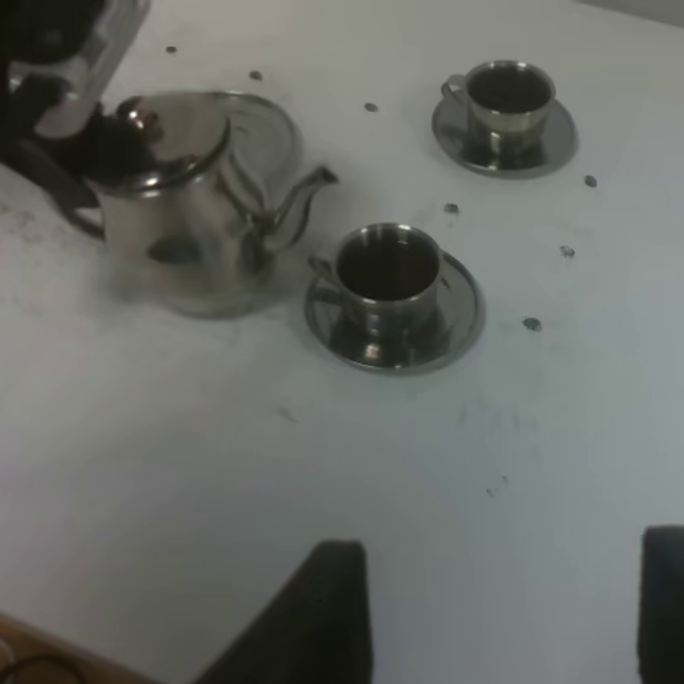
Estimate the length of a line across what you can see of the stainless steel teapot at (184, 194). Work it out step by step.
Real size ≈ 10.7 cm
Edges: (100, 136), (275, 256)
Size in the image = √((275 - 100)² + (256 - 136)²) = 212 px
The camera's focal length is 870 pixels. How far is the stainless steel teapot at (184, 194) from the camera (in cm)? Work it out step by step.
Distance from the camera = focal length · real size / size in the image = 870 · 10.7 / 212 = 43.9 cm
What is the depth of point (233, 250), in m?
0.45
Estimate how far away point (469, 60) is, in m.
0.65
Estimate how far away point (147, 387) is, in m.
0.44
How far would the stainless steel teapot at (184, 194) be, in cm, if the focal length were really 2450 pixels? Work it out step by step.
Distance from the camera = focal length · real size / size in the image = 2450 · 10.7 / 212 = 123.7 cm
